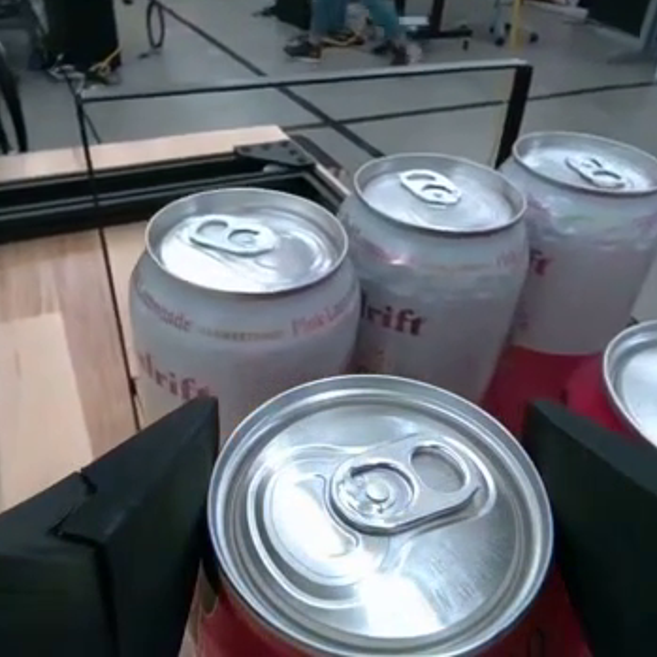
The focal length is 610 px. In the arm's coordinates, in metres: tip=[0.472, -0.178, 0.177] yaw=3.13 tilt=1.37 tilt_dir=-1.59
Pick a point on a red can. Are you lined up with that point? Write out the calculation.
Red can: pixel (377, 497)
Going straight down, the gripper lands at: (374, 425)
Offset right in the picture ≈ -0.001 m
Offset up in the picture ≈ -0.019 m
Picture right, in the arm's axes = (cos(yaw), sin(yaw)) = (cos(3.13), sin(3.13)) = (-1.000, 0.012)
Picture up, in the arm's axes = (-sin(yaw), cos(yaw)) = (-0.012, -1.000)
Move = offset right × picture right + offset up × picture up = -0.001 × (-1.000, 0.012) + (-0.019) × (-0.012, -1.000) = (0.001, 0.019) m
New position = tip + move = (0.472, -0.178) + (0.001, 0.019) = (0.473, -0.159) m
Length of the move = √(0.001² + 0.019²) = 0.019 m
Lined up (within 0.02 m)? 0.019 < 0.02, so yes
